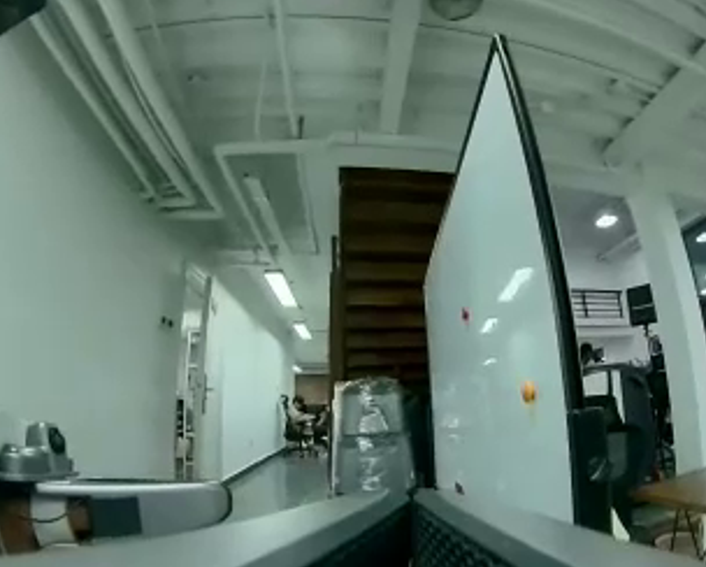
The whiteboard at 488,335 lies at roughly 59 centimetres from the camera.
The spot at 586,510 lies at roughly 23 centimetres from the camera.
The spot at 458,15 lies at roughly 111 centimetres from the camera.
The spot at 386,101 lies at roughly 179 centimetres from the camera.
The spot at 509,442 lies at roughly 46 centimetres from the camera.
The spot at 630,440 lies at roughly 114 centimetres from the camera.
